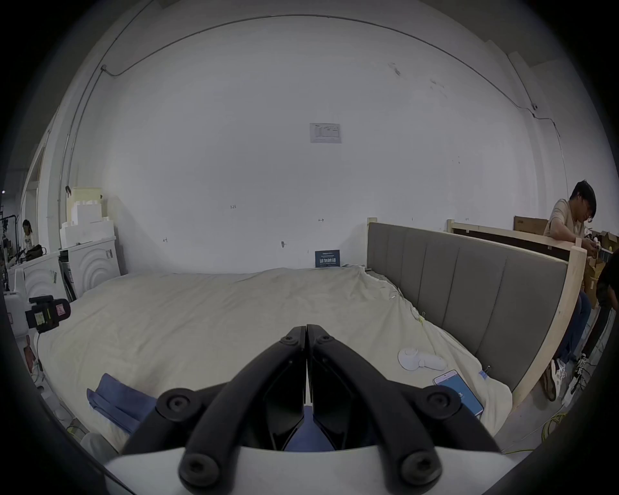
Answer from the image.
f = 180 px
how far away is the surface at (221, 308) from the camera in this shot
70 cm

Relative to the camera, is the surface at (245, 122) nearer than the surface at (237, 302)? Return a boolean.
false

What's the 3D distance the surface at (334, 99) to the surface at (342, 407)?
158 cm

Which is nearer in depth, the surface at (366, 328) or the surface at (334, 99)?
the surface at (366, 328)

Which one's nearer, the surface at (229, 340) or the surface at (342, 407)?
the surface at (342, 407)

